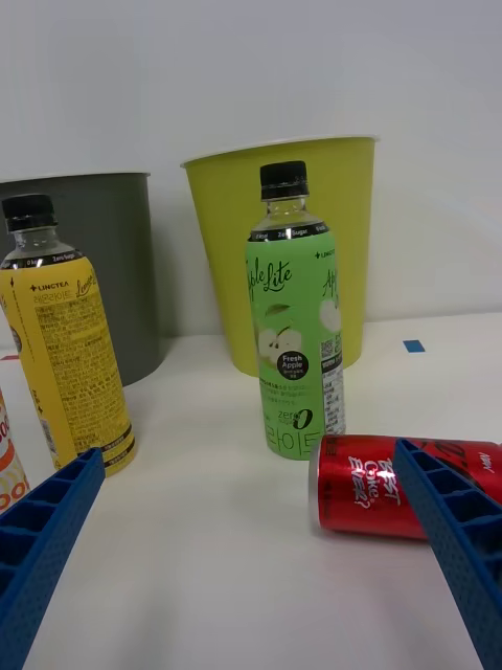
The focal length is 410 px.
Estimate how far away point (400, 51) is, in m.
0.48
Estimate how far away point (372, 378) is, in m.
0.42
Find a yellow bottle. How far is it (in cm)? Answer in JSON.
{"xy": [52, 306], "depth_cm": 26.5}
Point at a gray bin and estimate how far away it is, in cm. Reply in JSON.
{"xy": [112, 224], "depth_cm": 41.9}
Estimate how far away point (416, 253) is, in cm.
56.0
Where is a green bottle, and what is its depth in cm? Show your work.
Location: (292, 266)
Edges: (252, 314), (338, 306)
Size in pixels = √((338 − 252)² + (314 − 306)²) = 86 px
Real size ≈ 5.8 cm
Depth = focal length × real size / size in pixels = 410 × 5.8 / 86 = 27.7 cm
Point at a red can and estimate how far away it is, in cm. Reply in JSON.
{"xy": [344, 483], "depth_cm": 21.5}
